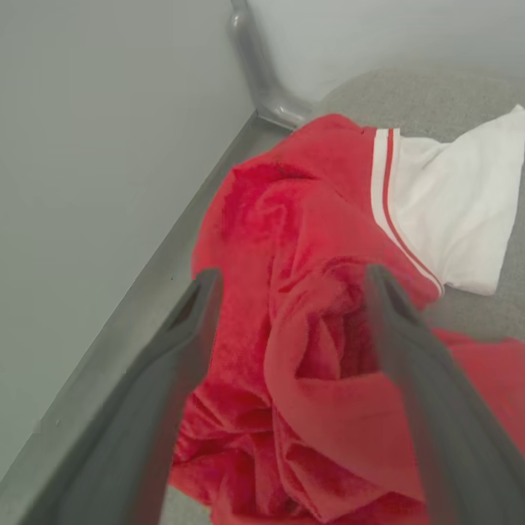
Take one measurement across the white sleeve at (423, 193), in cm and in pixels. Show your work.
Real size ≈ 9.7 cm
Opposite edges: (371, 189), (517, 202)
Size in pixels = sqrt((517 - 371)^2 + (202 - 189)^2) = 147 px
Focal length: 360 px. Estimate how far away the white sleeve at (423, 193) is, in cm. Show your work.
Distance = focal length * real size / size in pixels = 360 * 9.7 / 147 = 23.8 cm
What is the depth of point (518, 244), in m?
0.220
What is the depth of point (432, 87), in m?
0.305
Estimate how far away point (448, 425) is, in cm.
6.2
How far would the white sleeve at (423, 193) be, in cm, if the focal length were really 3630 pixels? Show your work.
Distance = focal length * real size / size in pixels = 3630 * 9.7 / 147 = 239.5 cm
